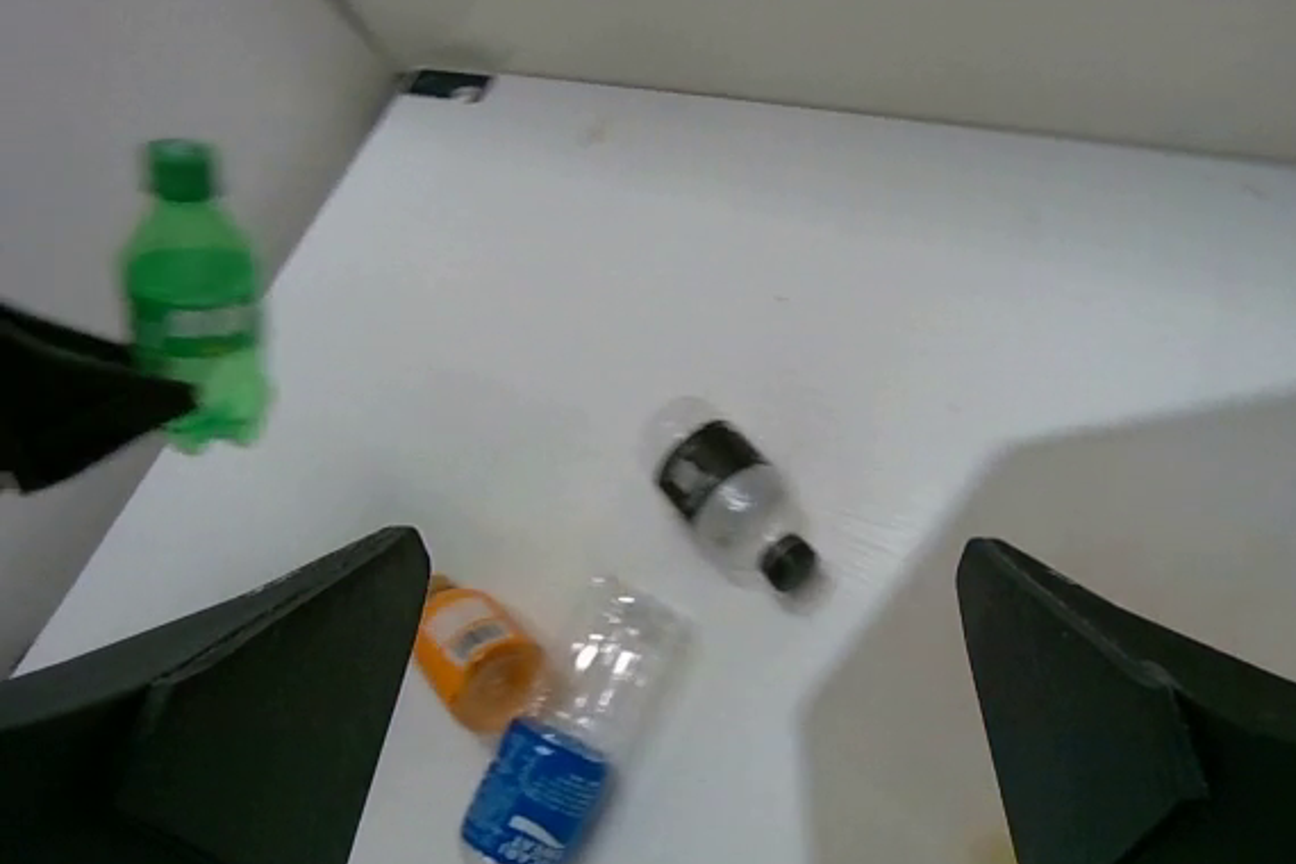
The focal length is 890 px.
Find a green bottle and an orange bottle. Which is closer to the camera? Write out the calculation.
Green bottle: at (189, 271), depth ≈ 42.8 cm
Orange bottle: at (478, 658), depth ≈ 51.2 cm
Comparison: 42.8 < 51.2
Closer: green bottle
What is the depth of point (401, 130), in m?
0.886
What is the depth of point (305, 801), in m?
0.107
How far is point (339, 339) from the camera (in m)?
0.785
